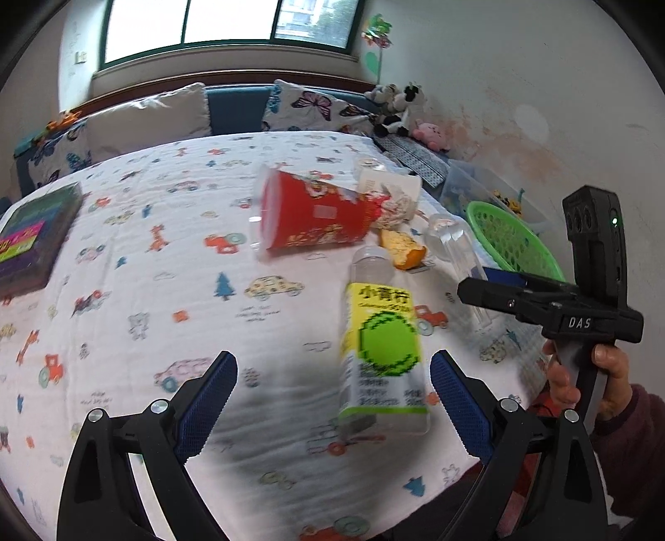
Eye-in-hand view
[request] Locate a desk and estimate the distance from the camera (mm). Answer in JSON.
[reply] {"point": [124, 316], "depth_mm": 173}
